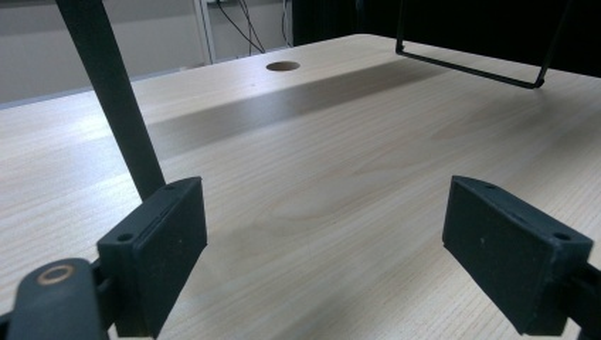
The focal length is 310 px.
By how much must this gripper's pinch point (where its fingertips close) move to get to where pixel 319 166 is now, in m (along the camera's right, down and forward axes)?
(0.008, -0.011, 0.179)

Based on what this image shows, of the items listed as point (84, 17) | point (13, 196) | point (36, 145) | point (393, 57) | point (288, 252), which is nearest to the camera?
point (84, 17)

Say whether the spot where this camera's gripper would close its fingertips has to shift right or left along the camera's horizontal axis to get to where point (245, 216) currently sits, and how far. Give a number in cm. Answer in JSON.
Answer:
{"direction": "left", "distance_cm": 5.2}

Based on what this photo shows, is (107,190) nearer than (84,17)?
No

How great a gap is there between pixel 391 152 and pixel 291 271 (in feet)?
0.567

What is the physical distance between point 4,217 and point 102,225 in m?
0.083

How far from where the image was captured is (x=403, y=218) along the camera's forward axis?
0.232 metres

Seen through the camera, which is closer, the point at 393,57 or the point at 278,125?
the point at 278,125

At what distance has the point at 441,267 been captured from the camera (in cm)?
19.4

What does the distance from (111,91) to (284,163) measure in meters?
0.165

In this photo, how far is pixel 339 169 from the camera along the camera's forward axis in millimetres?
289

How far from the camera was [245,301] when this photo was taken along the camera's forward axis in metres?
0.178

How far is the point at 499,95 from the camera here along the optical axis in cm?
43.3

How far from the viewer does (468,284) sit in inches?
7.22

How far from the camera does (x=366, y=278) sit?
18.9 centimetres

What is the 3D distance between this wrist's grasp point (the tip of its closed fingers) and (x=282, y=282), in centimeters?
9.8

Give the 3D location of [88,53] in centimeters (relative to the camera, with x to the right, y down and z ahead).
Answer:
(-10.3, -5.7, 14.9)

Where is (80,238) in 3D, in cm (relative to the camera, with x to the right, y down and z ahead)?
(-16.0, 4.9, 22.1)

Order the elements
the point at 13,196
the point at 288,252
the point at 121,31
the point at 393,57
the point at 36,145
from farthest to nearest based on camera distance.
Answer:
the point at 121,31, the point at 393,57, the point at 36,145, the point at 13,196, the point at 288,252

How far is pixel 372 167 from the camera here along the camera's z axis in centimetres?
28.9

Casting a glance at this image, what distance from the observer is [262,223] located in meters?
0.232

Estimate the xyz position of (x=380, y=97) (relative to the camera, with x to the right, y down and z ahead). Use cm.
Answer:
(11.3, -10.4, 43.5)

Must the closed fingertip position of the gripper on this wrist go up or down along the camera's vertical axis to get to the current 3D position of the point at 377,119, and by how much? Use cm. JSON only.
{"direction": "up", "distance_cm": 6.9}

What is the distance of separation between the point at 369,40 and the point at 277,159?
56.0cm

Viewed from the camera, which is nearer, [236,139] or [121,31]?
[236,139]

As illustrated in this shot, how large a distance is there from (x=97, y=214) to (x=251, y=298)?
0.152m
